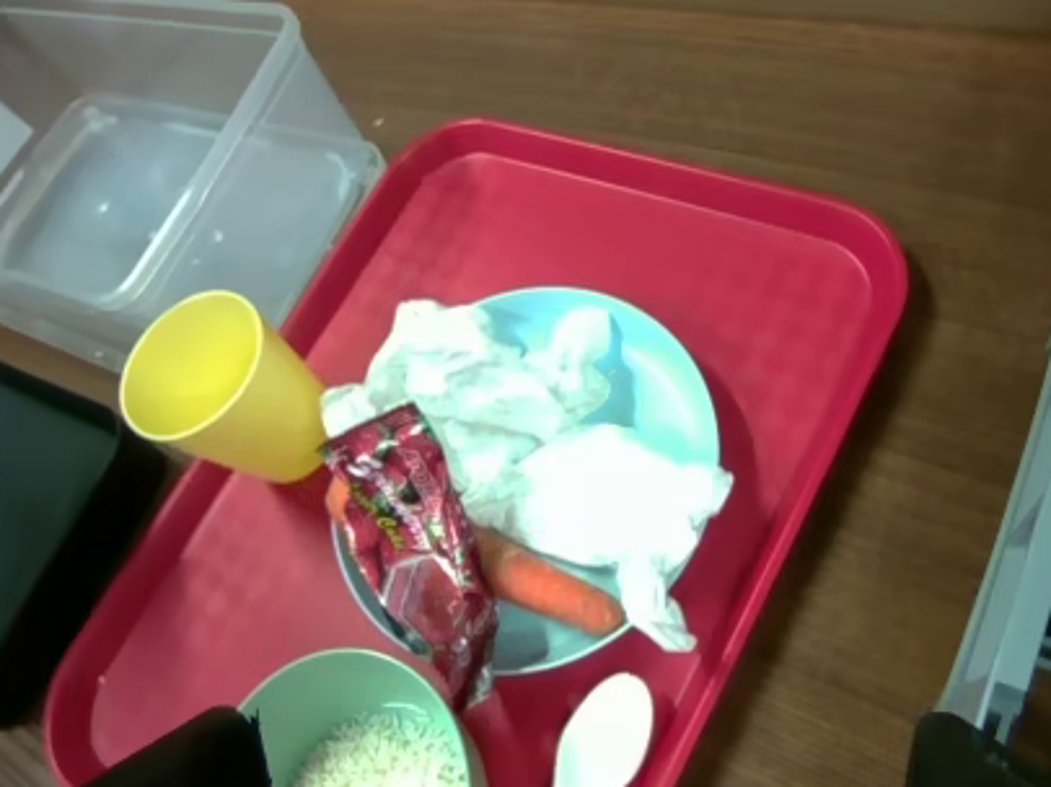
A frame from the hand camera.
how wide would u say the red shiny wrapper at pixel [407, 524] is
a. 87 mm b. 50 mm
b. 50 mm
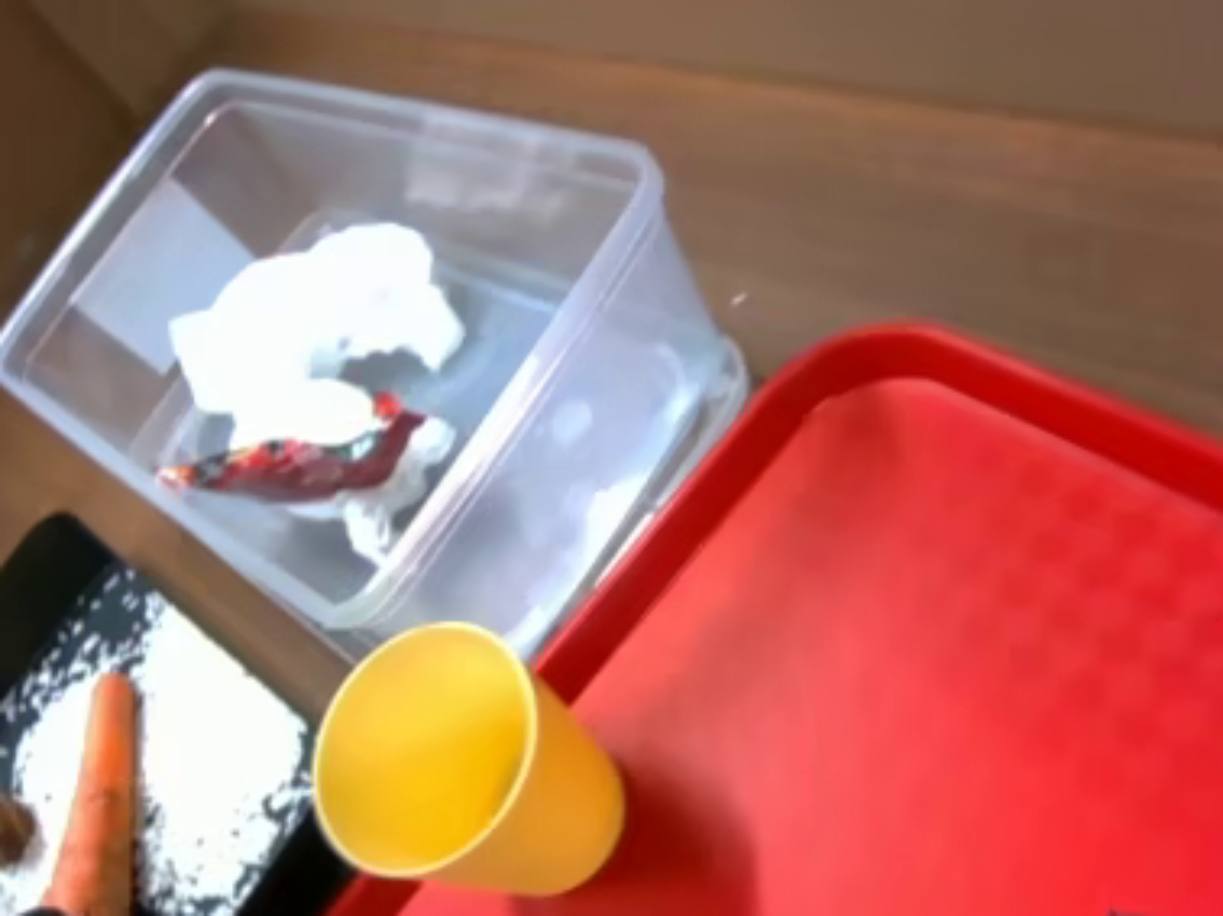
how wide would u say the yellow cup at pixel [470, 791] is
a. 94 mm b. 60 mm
a. 94 mm
